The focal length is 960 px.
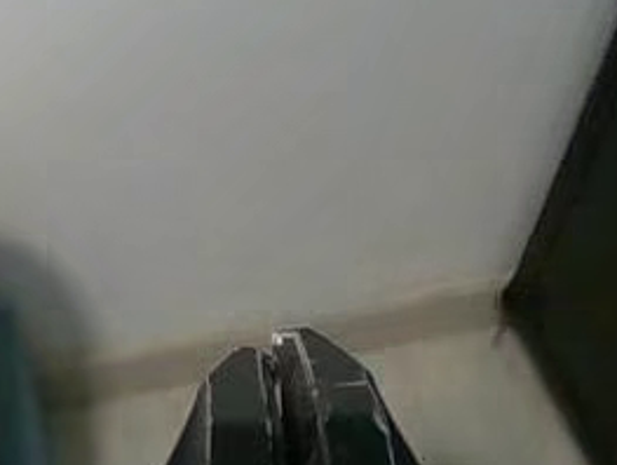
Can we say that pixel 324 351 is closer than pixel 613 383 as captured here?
Yes

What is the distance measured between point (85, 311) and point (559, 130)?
0.428 meters

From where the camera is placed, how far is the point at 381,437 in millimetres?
81

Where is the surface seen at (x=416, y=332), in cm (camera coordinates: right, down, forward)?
(10.6, 10.0, 96.2)

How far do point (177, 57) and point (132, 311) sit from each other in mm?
291

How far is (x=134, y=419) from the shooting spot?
89.9 cm

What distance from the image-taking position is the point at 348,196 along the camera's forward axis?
2.650 feet

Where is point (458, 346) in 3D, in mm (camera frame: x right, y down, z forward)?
(149, 115, 977)

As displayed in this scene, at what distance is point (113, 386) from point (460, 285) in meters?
0.347

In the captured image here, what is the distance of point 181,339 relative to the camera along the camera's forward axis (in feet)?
2.932

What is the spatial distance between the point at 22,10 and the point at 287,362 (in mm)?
530

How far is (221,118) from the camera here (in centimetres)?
69.6

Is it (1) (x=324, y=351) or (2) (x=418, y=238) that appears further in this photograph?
(2) (x=418, y=238)

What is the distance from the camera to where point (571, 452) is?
0.916m

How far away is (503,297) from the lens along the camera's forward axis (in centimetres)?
95.6

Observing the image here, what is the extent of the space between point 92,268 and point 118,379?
15.3cm

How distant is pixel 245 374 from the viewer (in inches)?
3.60

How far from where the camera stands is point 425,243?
88.3cm

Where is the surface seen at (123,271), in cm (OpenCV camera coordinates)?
(-15.6, 3.4, 80.2)

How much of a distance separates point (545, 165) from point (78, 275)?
40.6 cm
